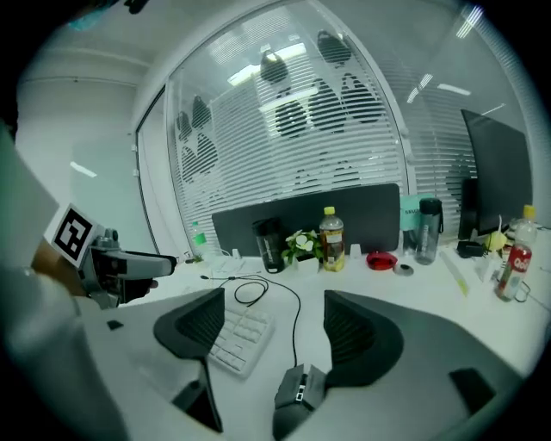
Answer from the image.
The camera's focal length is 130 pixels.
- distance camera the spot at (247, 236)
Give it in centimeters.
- 57.6 cm
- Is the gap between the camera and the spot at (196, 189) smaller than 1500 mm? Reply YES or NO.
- YES
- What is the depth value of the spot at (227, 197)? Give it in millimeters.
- 653 mm
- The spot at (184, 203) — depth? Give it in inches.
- 31.8 in
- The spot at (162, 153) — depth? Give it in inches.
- 44.4 in
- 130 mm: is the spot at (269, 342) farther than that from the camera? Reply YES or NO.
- YES
